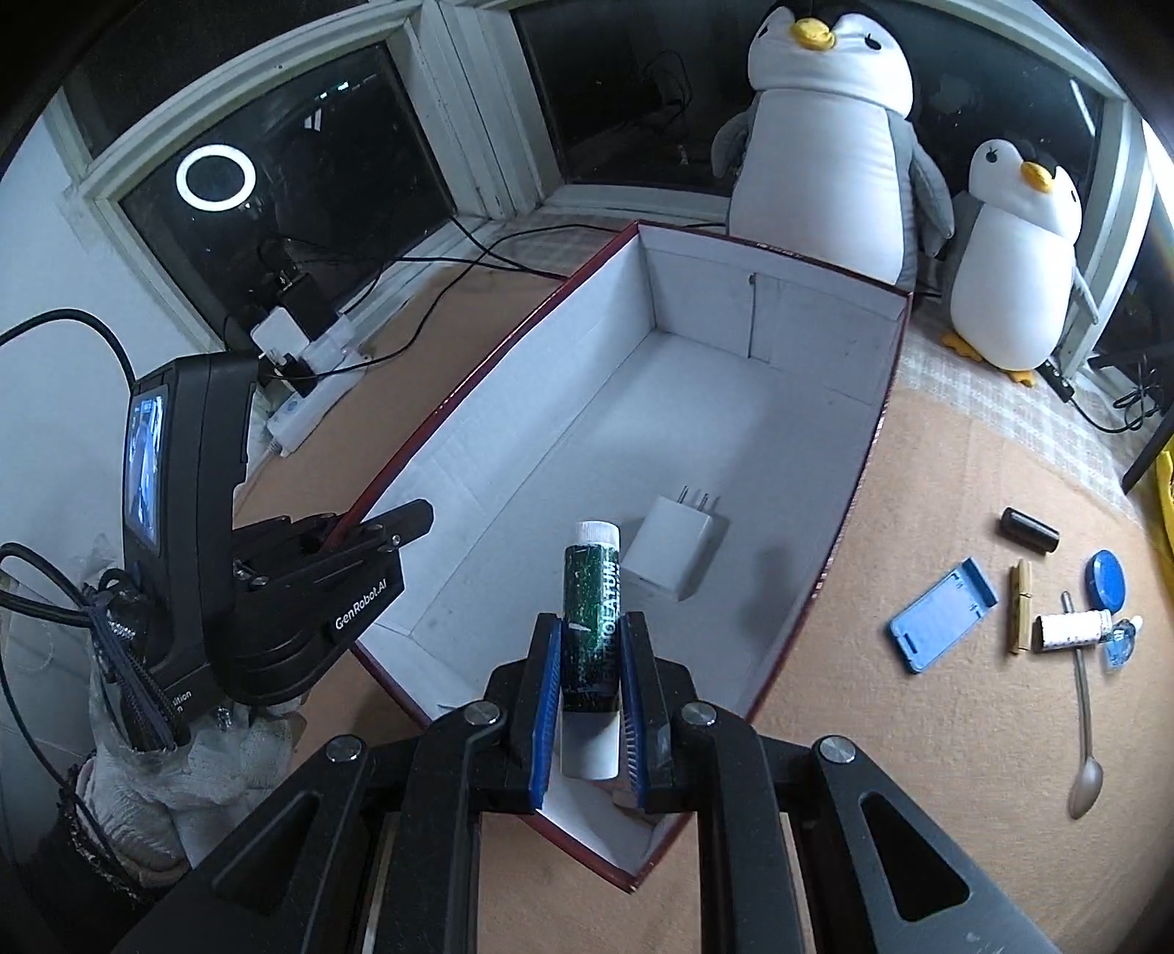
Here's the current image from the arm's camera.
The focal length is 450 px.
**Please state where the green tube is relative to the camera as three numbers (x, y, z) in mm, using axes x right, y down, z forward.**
(1, 29, 113)

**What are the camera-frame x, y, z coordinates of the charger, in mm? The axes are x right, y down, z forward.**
(46, 24, 235)

